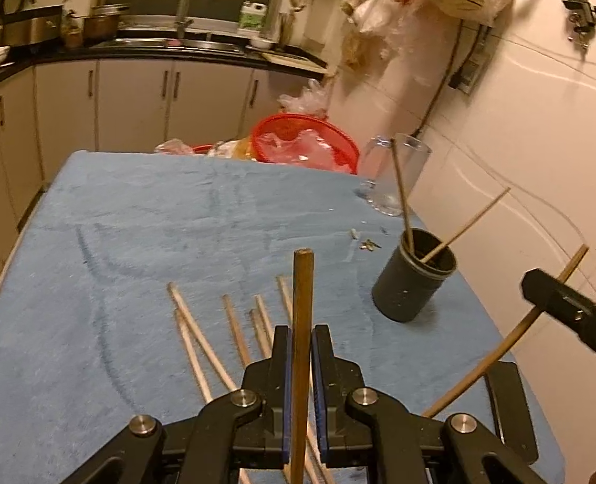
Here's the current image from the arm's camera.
[INFO] the blue table cloth at (x=86, y=312) distance to camera: 27.9 cm
[INFO] distance camera to the dark cylindrical holder at (x=412, y=283): 36.2 cm
[INFO] the red basket at (x=307, y=144) depth estimate: 81.7 cm
[INFO] deeper object, the dark wooden chopstick at (x=300, y=312) vs the spot at pixel (x=92, y=413): The spot at pixel (x=92, y=413)
[INFO] more distant: the spot at pixel (x=143, y=424) or the spot at pixel (x=219, y=28): The spot at pixel (x=219, y=28)
[INFO] range offset the spot at pixel (x=229, y=93) behind the spot at pixel (x=222, y=251): 94.7 cm
[INFO] camera-to-spot at pixel (x=432, y=125) distance: 74.7 cm
[INFO] the spot at pixel (x=274, y=392) observed depth: 8.1 cm
